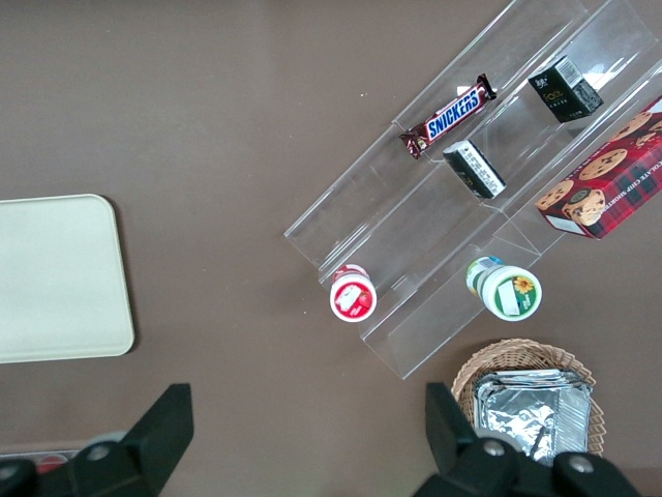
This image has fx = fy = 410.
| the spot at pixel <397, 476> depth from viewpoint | 67 centimeters. |
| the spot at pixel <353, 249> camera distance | 61 centimeters. |
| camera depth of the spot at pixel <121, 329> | 64 centimeters. |
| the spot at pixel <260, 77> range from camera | 58 centimeters. |
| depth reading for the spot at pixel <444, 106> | 53 centimeters. |
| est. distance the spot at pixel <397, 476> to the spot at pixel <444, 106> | 57 centimeters. |
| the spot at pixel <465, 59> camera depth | 56 centimeters. |
